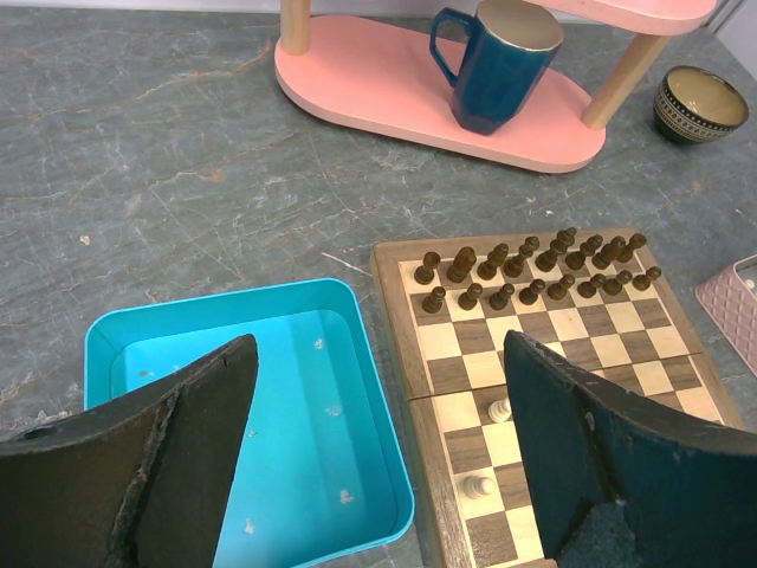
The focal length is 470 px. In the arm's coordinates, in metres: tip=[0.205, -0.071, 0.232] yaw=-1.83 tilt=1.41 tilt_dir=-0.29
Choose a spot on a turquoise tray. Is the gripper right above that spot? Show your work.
Turquoise tray: at (322, 491)
Going straight down, the gripper lands at: (330, 465)
Gap right in the picture: about -0.005 m
Gap up in the picture: about -0.018 m
Picture right, in the arm's axes = (cos(yaw), sin(yaw)) = (cos(-1.83), sin(-1.83)) = (-0.256, -0.967)
Picture up, in the arm's axes = (-sin(yaw), cos(yaw)) = (0.967, -0.256)
Move = gap right * picture right + gap up * picture up = -0.005 * (-0.256, -0.967) + (-0.018) * (0.967, -0.256) = (-0.016, 0.009) m
Target = tip + move = (0.205, -0.071) + (-0.016, 0.009) = (0.189, -0.062) m
Distance to move = sqrt((-0.016)^2 + 0.009^2) = 0.018 m
Lined up (within 0.02 m)? 0.018 < 0.02, so yes
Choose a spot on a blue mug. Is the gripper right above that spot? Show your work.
Blue mug: at (513, 34)
Going straight down, the gripper lands at: (330, 465)
Gap right in the picture: about 0.132 m
Gap up in the picture: about 0.340 m
Picture right, in the arm's axes = (cos(yaw), sin(yaw)) = (cos(-1.83), sin(-1.83)) = (-0.256, -0.967)
Picture up, in the arm's axes = (-sin(yaw), cos(yaw)) = (0.967, -0.256)
Move = gap right * picture right + gap up * picture up = 0.132 * (-0.256, -0.967) + 0.340 * (0.967, -0.256) = (0.295, -0.215) m
Target = tip + move = (0.205, -0.071) + (0.295, -0.215) = (0.500, -0.286) m
Distance to move = sqrt(0.295^2 + (-0.215)^2) = 0.365 m
Lined up (within 0.02 m)? 0.365 >= 0.02, so no
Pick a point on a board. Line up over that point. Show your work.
Board: at (634, 337)
Going straight down, the gripper lands at: (330, 465)
Gap right in the picture: about 0.265 m
Gap up in the picture: about 0.110 m
Picture right, in the arm's axes = (cos(yaw), sin(yaw)) = (cos(-1.83), sin(-1.83)) = (-0.256, -0.967)
Picture up, in the arm's axes = (-sin(yaw), cos(yaw)) = (0.967, -0.256)
Move = gap right * picture right + gap up * picture up = 0.265 * (-0.256, -0.967) + 0.110 * (0.967, -0.256) = (0.039, -0.284) m
Target = tip + move = (0.205, -0.071) + (0.039, -0.284) = (0.244, -0.355) m
Distance to move = sqrt(0.039^2 + (-0.284)^2) = 0.287 m
Already lined up (within 0.02 m)? 0.287 >= 0.02, so no
